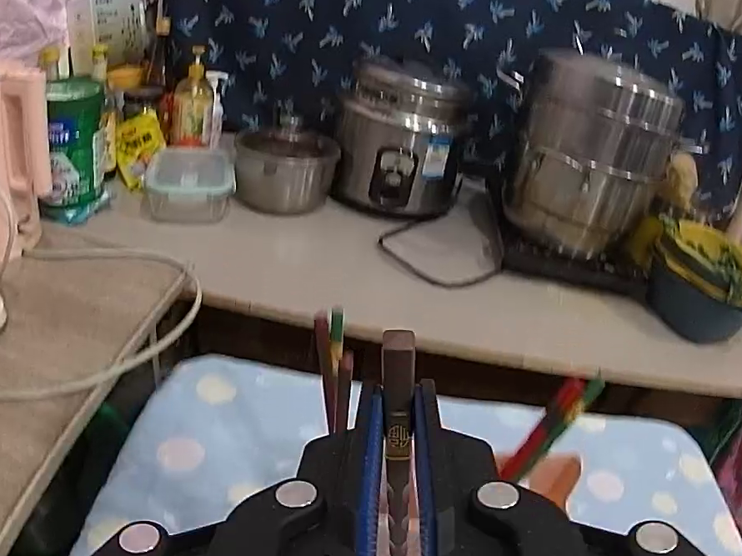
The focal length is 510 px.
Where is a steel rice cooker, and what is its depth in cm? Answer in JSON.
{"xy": [403, 117], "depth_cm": 82.9}
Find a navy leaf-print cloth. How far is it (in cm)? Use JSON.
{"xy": [287, 7], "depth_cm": 101.0}
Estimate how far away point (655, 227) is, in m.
0.890
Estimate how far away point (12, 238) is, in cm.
51.9
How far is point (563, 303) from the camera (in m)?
0.795
